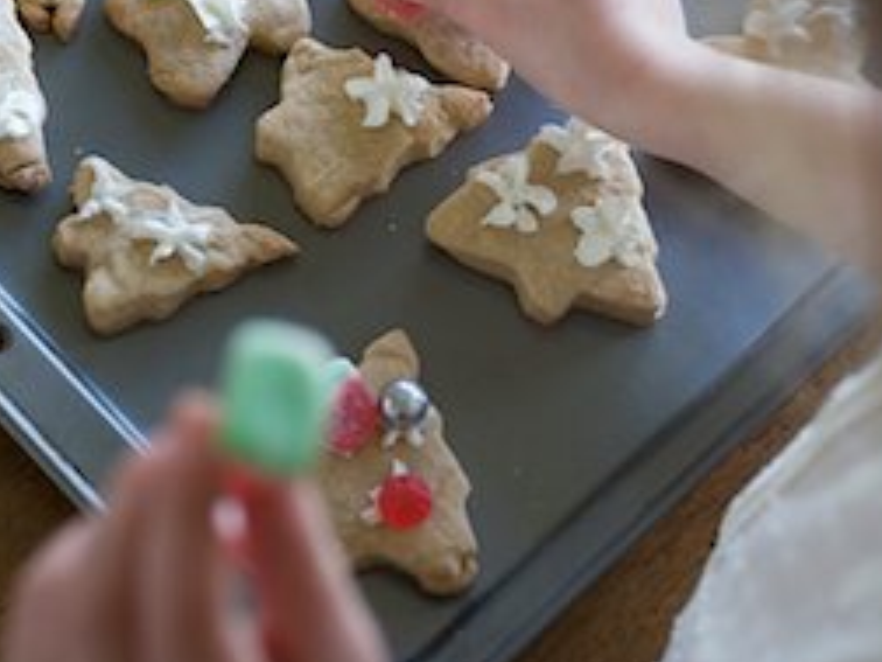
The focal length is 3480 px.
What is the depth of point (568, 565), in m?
0.887
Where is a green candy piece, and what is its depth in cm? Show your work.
Position in the image: (274, 397)
Opposite edges: (274, 474), (281, 320)
Size in pixels = √((281 − 274)² + (474 − 320)²) = 154 px
Actual size ≈ 2.8 cm
Distance from the camera = focal length × actual size / size in pixels = 3480 × 2.8 / 154 = 63.3 cm
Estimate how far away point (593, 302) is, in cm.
93.0
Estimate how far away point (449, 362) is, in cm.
92.0
